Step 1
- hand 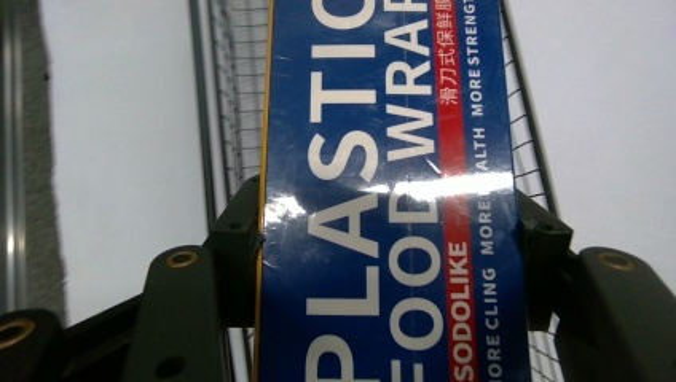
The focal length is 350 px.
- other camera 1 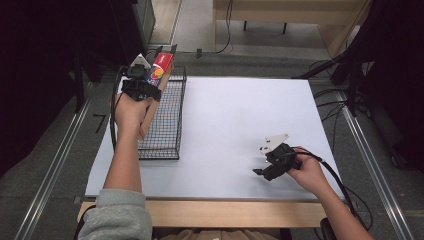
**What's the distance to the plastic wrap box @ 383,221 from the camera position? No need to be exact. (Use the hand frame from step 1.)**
About 8 cm

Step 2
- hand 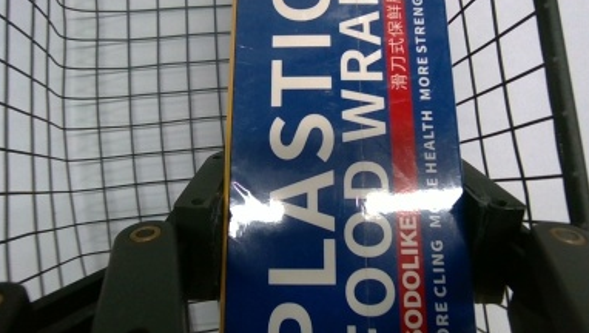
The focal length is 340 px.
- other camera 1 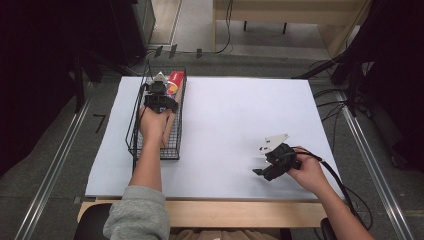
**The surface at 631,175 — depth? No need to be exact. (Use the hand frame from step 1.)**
About 24 cm

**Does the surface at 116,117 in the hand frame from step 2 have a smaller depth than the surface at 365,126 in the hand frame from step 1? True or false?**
False

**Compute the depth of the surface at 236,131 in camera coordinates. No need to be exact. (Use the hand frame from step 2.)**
About 7 cm

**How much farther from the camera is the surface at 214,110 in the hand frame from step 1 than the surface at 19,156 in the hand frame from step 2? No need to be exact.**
10 cm

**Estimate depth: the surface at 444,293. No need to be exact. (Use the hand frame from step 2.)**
About 6 cm

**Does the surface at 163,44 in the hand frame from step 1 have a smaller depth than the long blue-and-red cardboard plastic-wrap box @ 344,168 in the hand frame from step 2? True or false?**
False

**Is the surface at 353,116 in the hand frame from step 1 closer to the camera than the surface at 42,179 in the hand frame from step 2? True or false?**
True

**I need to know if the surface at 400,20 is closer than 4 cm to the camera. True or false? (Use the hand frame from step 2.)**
False

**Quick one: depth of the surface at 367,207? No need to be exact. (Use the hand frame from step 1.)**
About 8 cm

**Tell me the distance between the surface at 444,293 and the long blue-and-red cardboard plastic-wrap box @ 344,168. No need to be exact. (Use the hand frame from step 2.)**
About 3 cm

